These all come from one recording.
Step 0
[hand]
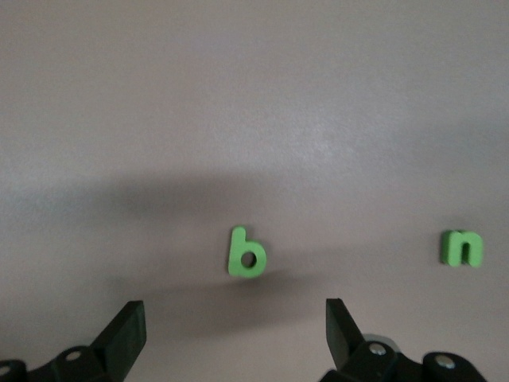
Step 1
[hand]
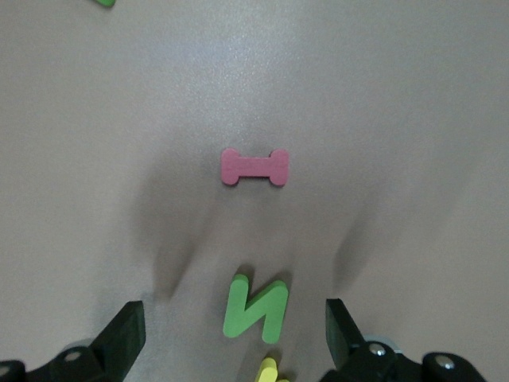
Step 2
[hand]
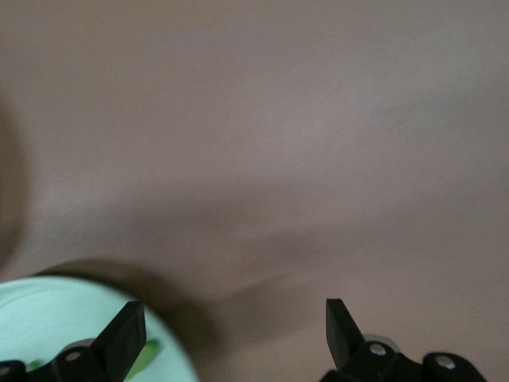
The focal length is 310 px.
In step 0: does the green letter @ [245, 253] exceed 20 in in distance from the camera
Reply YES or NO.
NO
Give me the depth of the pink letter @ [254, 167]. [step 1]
5.8 in
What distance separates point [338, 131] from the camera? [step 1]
6.1 in
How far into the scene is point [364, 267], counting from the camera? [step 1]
6.5 in
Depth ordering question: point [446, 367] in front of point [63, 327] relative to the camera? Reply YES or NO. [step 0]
YES
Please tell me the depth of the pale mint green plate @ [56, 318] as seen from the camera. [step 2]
8.6 in
